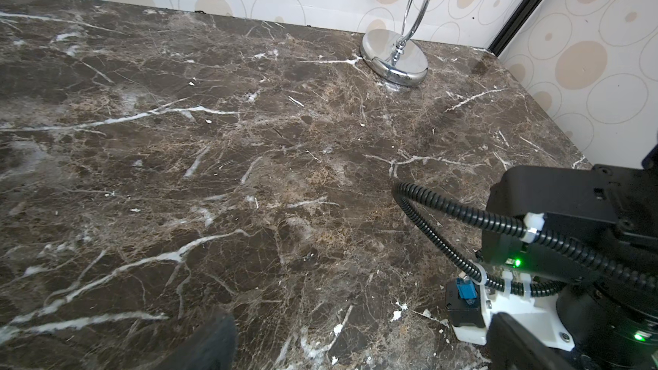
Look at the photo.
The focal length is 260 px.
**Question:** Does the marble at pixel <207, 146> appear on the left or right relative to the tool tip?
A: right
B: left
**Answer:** B

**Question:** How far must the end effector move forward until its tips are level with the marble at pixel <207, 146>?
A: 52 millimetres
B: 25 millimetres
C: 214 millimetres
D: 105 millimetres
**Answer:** C

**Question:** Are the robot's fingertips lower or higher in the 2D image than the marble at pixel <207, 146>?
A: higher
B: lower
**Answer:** B

